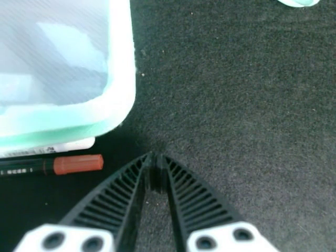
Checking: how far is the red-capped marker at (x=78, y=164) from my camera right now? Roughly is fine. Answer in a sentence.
Measured from the camera, the red-capped marker at (x=78, y=164) is 0.15 m away.
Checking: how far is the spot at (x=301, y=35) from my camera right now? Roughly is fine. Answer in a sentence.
Measured from the camera, the spot at (x=301, y=35) is 0.19 m away.
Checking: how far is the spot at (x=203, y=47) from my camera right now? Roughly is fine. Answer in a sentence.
Measured from the camera, the spot at (x=203, y=47) is 0.18 m away.
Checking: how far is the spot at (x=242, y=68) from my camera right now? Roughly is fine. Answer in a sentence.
Measured from the camera, the spot at (x=242, y=68) is 0.18 m away.
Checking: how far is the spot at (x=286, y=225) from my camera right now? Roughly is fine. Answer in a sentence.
Measured from the camera, the spot at (x=286, y=225) is 0.16 m away.
